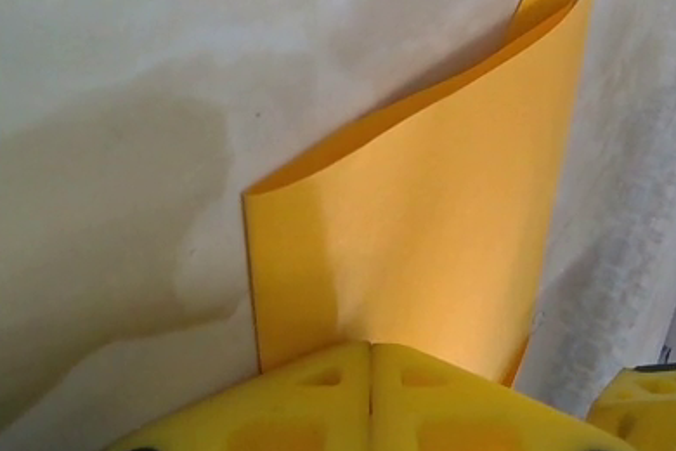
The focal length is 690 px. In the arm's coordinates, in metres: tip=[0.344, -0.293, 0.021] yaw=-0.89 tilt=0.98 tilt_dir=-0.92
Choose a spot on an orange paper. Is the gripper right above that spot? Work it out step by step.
Orange paper: pixel (401, 231)
Where the gripper would land: (334, 359)
Gap right in the image ~ 0.013 m
Gap up in the image ~ 0.016 m
Image right, in the arm's axes = (cos(yaw), sin(yaw)) = (cos(-0.89), sin(-0.89)) = (0.629, -0.777)
Image up, in the arm's axes = (-sin(yaw), cos(yaw)) = (0.777, 0.629)
Move = gap right * image right + gap up * image up = 0.013 * (0.629, -0.777) + 0.016 * (0.777, 0.629) = (0.021, 0.000) m
New position = tip + move = (0.344, -0.293) + (0.021, 0.000) = (0.365, -0.293) m
Distance to move = sqrt(0.021**2 + 0.000**2) = 0.021 m
Lined up (within 0.02 m)? 0.021 >= 0.02, so no
